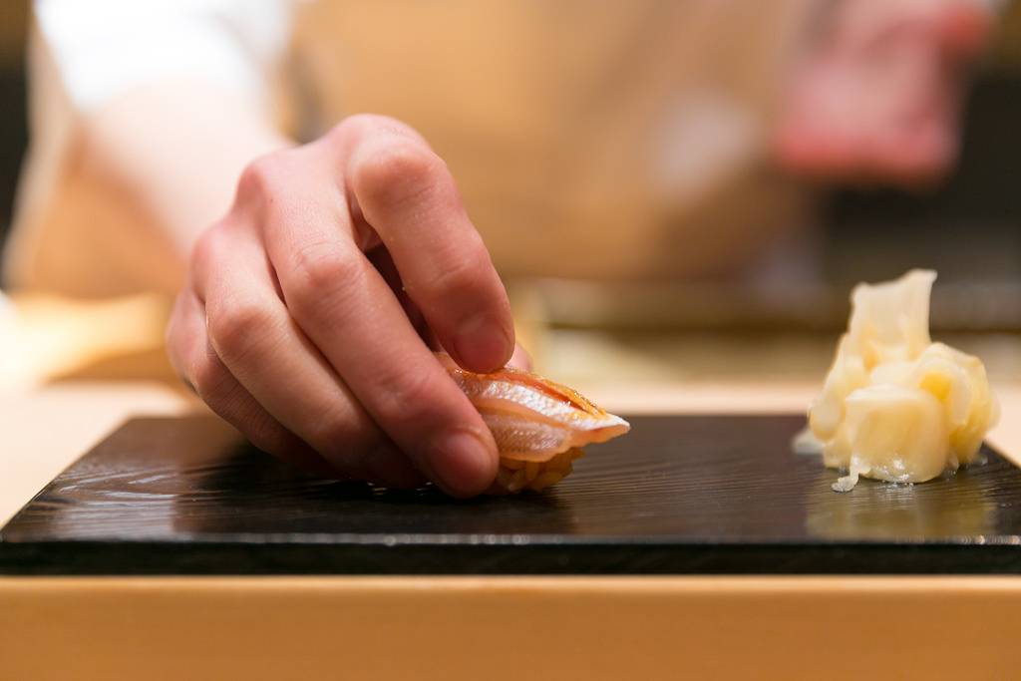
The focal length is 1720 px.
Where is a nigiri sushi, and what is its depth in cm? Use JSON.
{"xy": [534, 424], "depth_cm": 41.6}
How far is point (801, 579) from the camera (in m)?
0.374
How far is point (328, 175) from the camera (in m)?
0.449
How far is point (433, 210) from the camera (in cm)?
41.7
